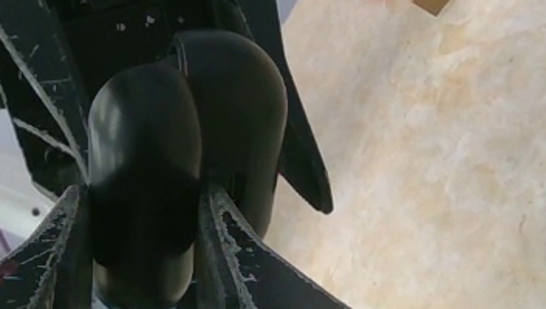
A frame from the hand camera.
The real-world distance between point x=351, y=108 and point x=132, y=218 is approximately 473 mm.
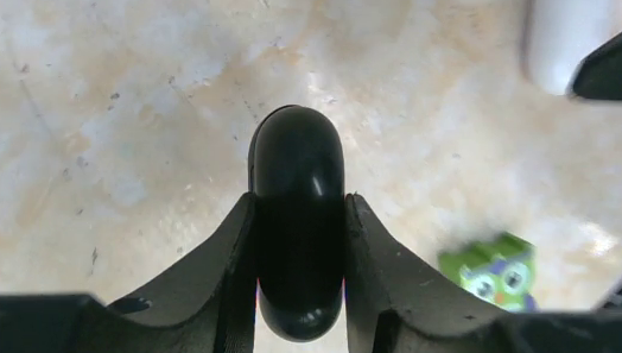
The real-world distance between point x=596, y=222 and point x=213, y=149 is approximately 243 mm.
